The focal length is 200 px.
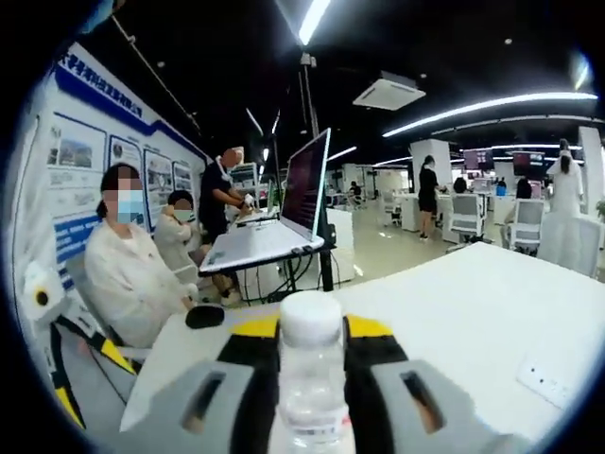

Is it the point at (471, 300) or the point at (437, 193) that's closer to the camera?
The point at (471, 300)
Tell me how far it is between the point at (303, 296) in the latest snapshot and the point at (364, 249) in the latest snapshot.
Roughly 3.20 m
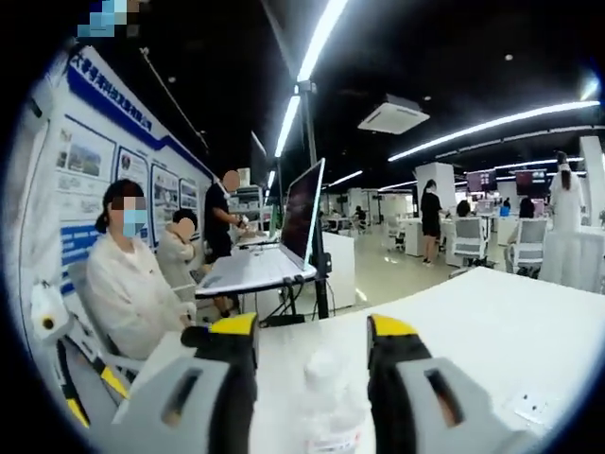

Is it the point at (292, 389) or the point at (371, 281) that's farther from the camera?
The point at (371, 281)
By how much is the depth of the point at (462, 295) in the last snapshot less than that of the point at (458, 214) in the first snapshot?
1.69 m
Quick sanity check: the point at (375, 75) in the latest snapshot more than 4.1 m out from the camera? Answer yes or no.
No
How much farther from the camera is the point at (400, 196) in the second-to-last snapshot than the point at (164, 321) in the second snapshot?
3.49 m
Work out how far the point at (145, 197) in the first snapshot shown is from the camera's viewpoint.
Roughly 1.82 m
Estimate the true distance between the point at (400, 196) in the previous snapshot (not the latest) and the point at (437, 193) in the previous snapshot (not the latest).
Roughly 1.21 m
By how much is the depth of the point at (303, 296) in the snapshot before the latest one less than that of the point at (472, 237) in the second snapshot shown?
1.86 m
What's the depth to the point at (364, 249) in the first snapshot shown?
Roughly 3.18 m
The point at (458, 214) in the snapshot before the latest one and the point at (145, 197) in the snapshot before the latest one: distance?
Roughly 4.13 m
